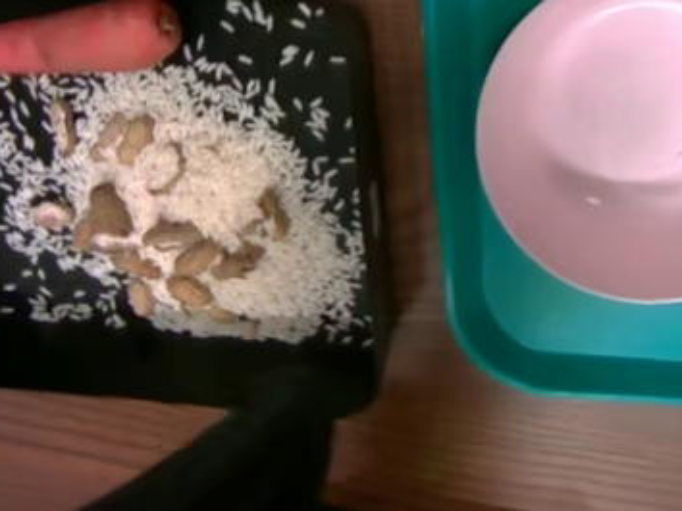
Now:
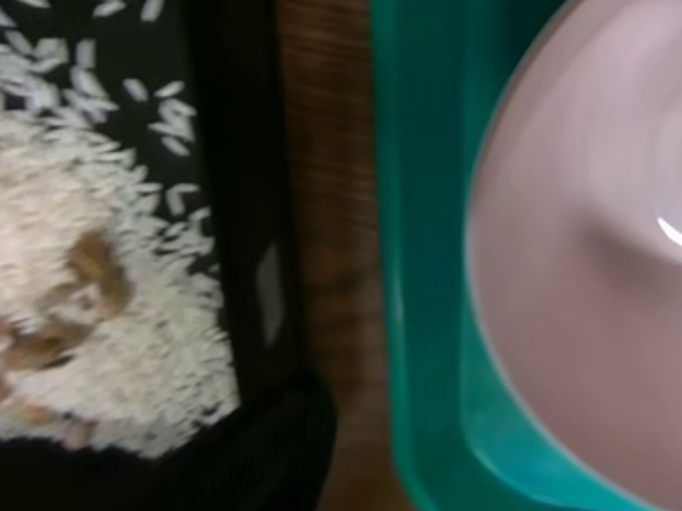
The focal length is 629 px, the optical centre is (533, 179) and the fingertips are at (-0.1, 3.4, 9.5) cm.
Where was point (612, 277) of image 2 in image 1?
[565, 187]
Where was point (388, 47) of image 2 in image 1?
[433, 66]
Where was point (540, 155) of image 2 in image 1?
[515, 116]
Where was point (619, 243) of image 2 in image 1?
[561, 165]
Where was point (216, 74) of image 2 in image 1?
[340, 91]
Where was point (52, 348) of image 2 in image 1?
[247, 259]
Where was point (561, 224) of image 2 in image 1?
[532, 158]
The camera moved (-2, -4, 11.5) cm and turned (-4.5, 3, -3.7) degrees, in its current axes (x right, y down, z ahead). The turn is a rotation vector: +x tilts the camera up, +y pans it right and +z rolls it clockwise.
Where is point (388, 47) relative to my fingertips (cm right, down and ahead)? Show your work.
Match in image 1: (433, 66)
Lens distortion: small
Without the rotation = (433, 66) rotated by (4.5, -3, 3.7) degrees = (406, 5)
Parallax in y = 5 - 47 = -42 px
Pixels from centre = 5 - 179 = -174 px
Depth = (focal length * move down - pixels from centre * move ahead) / parallax = (629 * (-4) - (-174) * 11.5) / (-42) = (-2516 - (-2001)) / (-42) = -515 / (-42) = 12.3 cm
Right of the camera = (x - centre x) * depth / focal length = (388 - 533) * 12.3 / 629 = -2.8 cm
Down from the camera = (y - centre y) * depth / focal length = (47 - 179) * 12.3 / 629 = -2.6 cm
Offset = (right, down, depth) - fingertips = (-2.8, -2.6, 12.3) - (-0.1, 3.4, 9.5) = (-2.7, -6.0, 2.8) cm
Would closing now pinch that exact spot? no
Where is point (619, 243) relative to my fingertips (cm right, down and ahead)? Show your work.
Match in image 1: (561, 165)
Lens distortion: small
Without the rotation = (561, 165) rotated by (4.5, -3, 3.7) degrees = (531, 116)
Parallax in y = 116 - 243 = -127 px
Pixels from centre = 116 - 179 = -63 px
Depth = (focal length * move down - pixels from centre * move ahead) / parallax = (629 * (-4) - (-63) * 11.5) / (-127) = (-2516 - (-724.5)) / (-127) = -1791.5 / (-127) = 14.1 cm
Right of the camera = (x - centre x) * depth / focal length = (619 - 533) * 14.1 / 629 = 1.9 cm
Down from the camera = (y - centre y) * depth / focal length = (243 - 179) * 14.1 / 629 = 1.4 cm
Offset = (right, down, depth) - fingertips = (1.9, 1.4, 14.1) - (-0.1, 3.4, 9.5) = (2.0, -2.0, 4.6) cm
Would closing now pinch that exact spot? no
